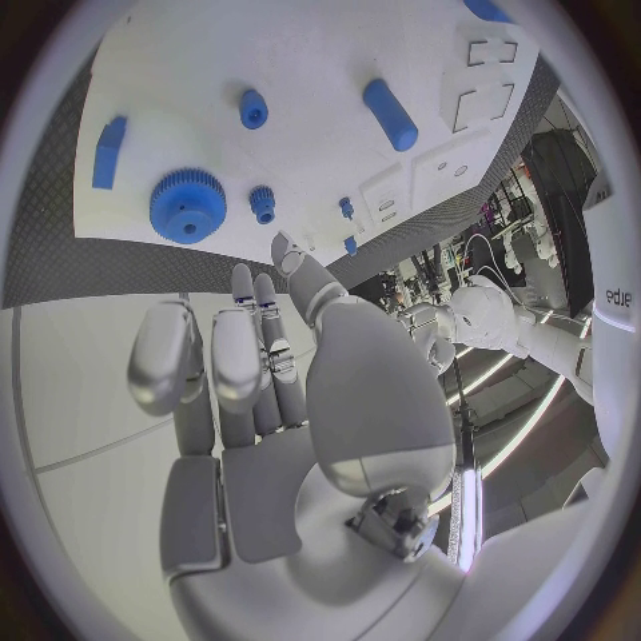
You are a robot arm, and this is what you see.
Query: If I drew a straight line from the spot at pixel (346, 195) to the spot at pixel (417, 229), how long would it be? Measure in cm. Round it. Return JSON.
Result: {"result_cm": 29}
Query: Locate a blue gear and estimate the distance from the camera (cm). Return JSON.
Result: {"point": [186, 203], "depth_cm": 10}
